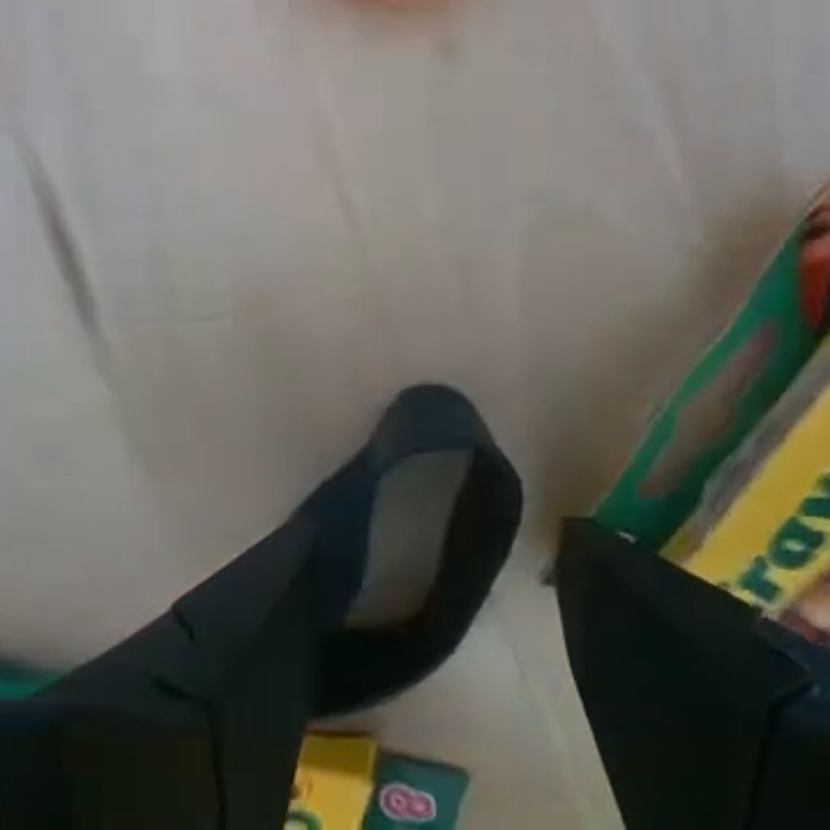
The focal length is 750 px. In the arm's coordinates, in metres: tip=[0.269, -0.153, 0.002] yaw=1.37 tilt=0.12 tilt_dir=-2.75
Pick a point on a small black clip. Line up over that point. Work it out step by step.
Small black clip: pixel (409, 542)
Spot straight below the gripper: (436, 529)
Error right in the image: about -0.005 m
Error up in the image: about -0.003 m
Image right, in the arm's axes = (cos(yaw), sin(yaw)) = (cos(1.37), sin(1.37)) = (0.199, 0.980)
Image up, in the arm's axes = (-sin(yaw), cos(yaw)) = (-0.980, 0.199)
Move = error right * image right + error up * image up = -0.005 * (0.199, 0.980) + (-0.003) * (-0.980, 0.199) = (0.002, -0.005) m
New position = tip + move = (0.269, -0.153) + (0.002, -0.005) = (0.271, -0.158) m
Length of the move = sqrt(0.002^2 + (-0.005)^2) = 0.005 m
Lined up already (within 0.02 m)? 0.005 < 0.02, so yes
